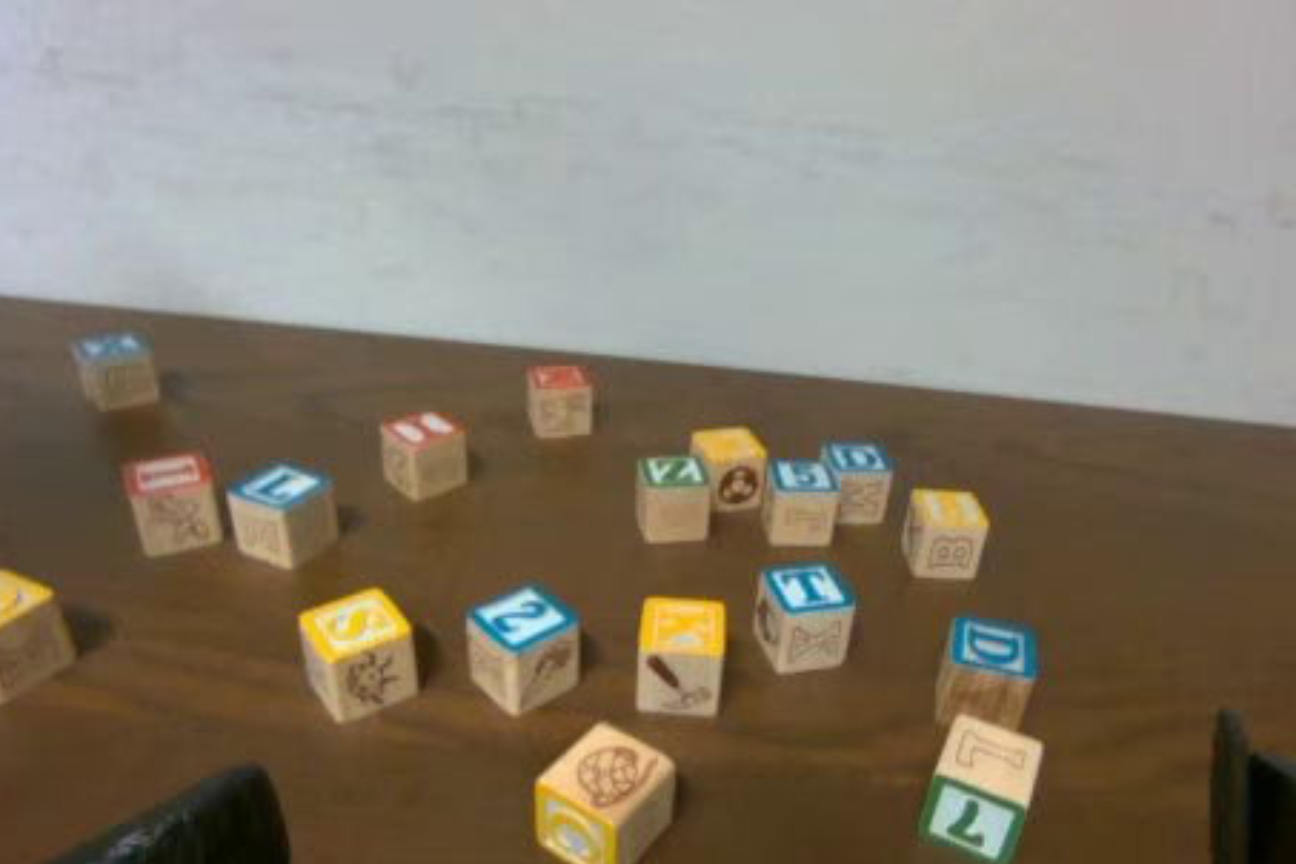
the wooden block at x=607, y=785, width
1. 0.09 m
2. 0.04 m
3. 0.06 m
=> 2. 0.04 m
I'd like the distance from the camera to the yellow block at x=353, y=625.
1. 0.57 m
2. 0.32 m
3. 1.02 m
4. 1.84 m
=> 2. 0.32 m
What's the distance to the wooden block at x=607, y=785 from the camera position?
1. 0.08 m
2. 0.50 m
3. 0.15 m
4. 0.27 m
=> 4. 0.27 m
